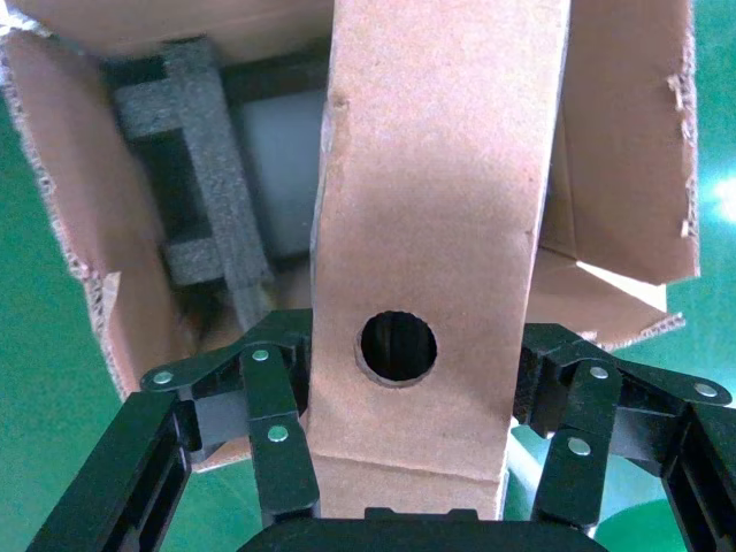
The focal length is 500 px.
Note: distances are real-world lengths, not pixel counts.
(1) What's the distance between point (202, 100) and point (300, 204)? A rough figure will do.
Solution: 0.15 metres
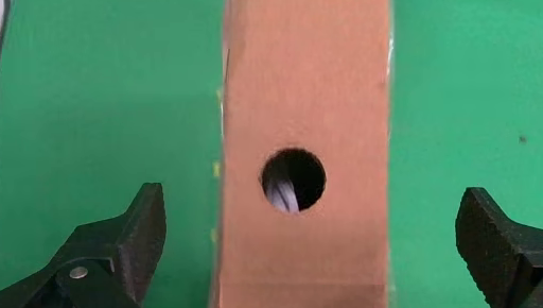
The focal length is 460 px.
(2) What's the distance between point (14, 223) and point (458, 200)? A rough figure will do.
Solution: 0.37 metres
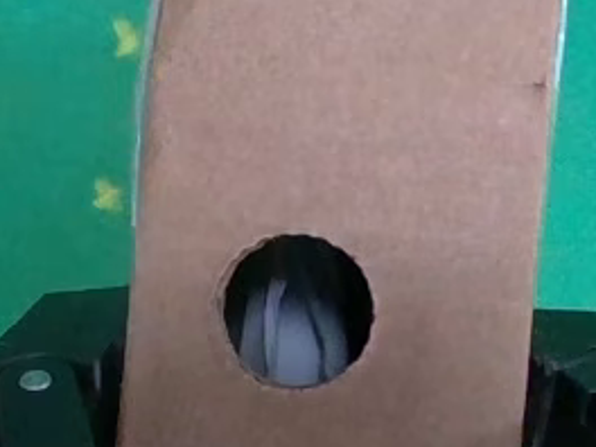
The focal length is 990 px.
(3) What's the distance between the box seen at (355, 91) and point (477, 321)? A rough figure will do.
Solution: 0.03 metres
